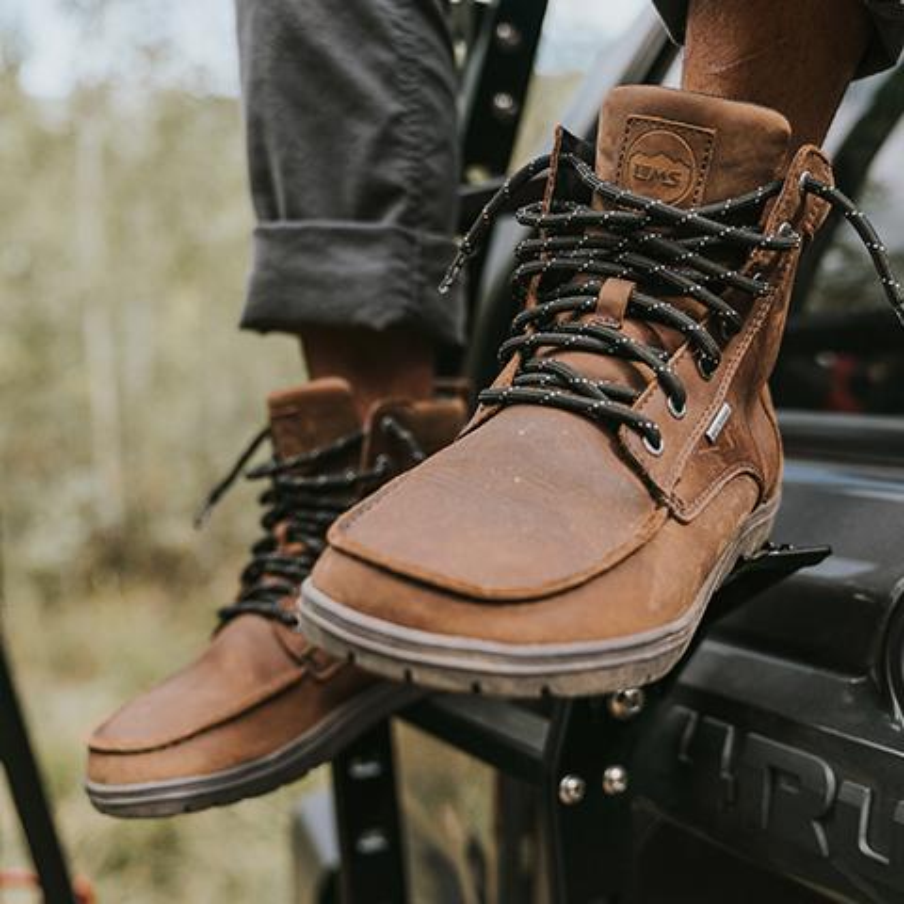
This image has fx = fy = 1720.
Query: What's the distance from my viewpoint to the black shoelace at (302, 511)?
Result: 81.9 centimetres.
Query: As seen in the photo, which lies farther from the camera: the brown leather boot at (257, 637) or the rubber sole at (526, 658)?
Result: The brown leather boot.
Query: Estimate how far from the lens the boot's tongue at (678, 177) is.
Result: 65.7 centimetres.
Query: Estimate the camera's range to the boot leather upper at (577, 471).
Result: 63.1 centimetres.
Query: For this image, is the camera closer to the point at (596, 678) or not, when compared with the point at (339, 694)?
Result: Yep.
